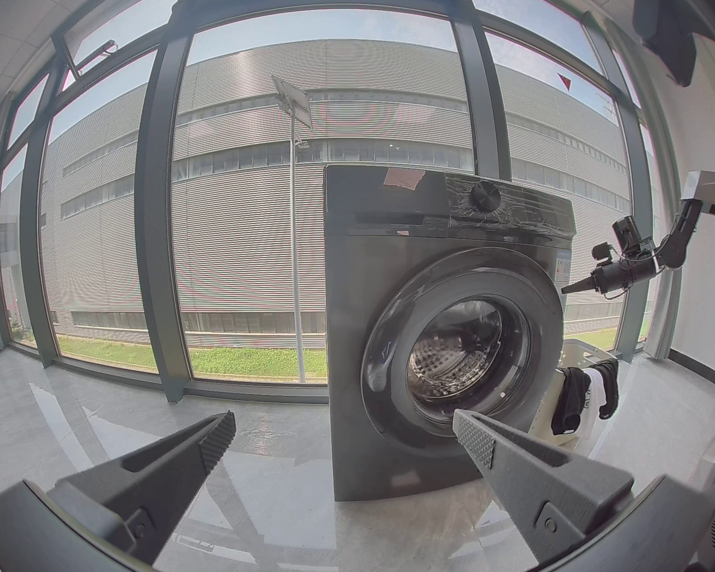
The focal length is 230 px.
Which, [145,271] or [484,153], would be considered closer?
[145,271]

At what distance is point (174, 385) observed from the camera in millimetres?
869

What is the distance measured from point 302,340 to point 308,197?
2.054 ft

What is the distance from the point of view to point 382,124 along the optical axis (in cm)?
89.6

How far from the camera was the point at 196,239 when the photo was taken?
918mm

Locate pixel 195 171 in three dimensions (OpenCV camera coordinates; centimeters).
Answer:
(-73.1, -54.2, 86.5)

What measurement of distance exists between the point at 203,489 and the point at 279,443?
0.323 m

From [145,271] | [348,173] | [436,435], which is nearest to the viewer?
[348,173]

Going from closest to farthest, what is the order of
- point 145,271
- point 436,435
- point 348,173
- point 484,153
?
point 348,173, point 436,435, point 145,271, point 484,153

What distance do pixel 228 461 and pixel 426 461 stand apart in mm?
659

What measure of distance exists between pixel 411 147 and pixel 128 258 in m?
1.471

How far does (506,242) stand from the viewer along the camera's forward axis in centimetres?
42.8

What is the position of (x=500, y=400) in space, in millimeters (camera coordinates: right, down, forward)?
(363, 280, 499)

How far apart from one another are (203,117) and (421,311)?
1.259 meters

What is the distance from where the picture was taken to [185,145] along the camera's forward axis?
0.837m

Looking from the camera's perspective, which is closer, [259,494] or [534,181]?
[259,494]

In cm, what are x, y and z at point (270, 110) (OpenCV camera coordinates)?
(-36.8, -78.8, 84.9)

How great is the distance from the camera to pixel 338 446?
0.461 m

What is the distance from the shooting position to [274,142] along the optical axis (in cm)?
87.9

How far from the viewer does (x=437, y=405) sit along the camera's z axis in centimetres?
50.8

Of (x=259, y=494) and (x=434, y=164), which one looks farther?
(x=434, y=164)

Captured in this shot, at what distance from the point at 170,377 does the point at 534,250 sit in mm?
1428

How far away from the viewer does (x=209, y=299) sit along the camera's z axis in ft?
3.169
